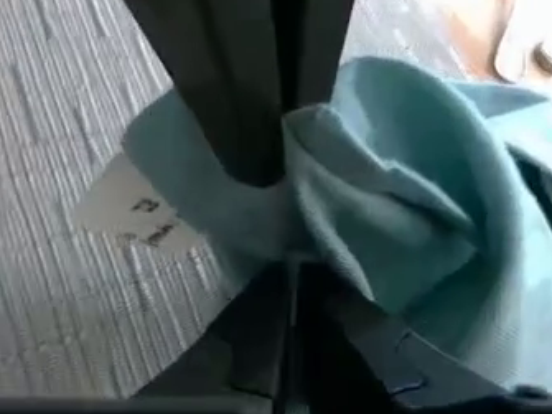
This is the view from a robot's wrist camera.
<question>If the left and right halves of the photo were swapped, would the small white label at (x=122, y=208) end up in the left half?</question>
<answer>No</answer>
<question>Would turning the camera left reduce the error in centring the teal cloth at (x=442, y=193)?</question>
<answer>No</answer>
